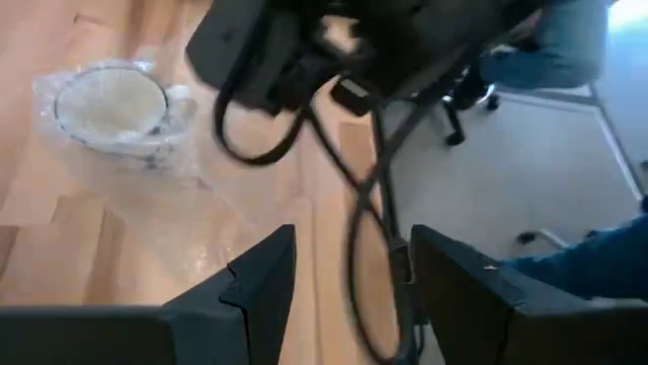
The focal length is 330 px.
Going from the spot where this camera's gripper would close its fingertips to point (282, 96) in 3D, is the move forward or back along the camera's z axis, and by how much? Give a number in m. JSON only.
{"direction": "forward", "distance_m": 0.086}

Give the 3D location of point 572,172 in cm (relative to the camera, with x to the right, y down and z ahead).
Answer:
(129.2, -6.7, 170.1)

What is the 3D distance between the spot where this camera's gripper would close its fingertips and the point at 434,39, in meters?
0.095

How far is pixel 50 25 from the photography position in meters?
0.415

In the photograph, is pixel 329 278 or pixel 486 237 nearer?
pixel 329 278

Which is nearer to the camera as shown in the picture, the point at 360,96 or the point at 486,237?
the point at 360,96

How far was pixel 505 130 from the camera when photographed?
170.7 centimetres

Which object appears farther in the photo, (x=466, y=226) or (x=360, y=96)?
(x=466, y=226)

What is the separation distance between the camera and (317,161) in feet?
1.415

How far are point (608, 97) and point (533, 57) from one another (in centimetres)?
146.7

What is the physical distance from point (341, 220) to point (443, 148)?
1.274m

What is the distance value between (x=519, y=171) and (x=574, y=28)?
2.500ft

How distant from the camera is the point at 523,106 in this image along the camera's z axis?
1.832 meters

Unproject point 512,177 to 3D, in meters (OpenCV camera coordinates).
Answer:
(0.901, -0.037, 1.572)

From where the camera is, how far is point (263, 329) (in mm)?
69

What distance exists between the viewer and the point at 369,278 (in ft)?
1.263

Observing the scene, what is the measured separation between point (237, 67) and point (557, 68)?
1.214m

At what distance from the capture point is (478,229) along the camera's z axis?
1398 mm

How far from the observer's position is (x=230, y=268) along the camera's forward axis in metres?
0.073

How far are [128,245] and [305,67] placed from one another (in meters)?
0.270

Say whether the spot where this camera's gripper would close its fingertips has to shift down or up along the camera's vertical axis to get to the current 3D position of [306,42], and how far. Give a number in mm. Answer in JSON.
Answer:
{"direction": "up", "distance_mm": 104}

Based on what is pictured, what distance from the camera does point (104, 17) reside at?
1.445ft

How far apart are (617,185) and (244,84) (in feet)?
7.382

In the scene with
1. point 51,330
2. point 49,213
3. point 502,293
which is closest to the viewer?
point 51,330

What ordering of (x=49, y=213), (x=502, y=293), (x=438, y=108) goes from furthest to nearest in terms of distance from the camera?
(x=438, y=108), (x=49, y=213), (x=502, y=293)

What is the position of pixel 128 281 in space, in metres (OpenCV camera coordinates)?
(-0.197, 0.095, 0.323)

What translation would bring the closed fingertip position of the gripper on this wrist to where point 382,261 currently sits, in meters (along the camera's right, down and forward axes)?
(0.058, 0.072, 0.288)
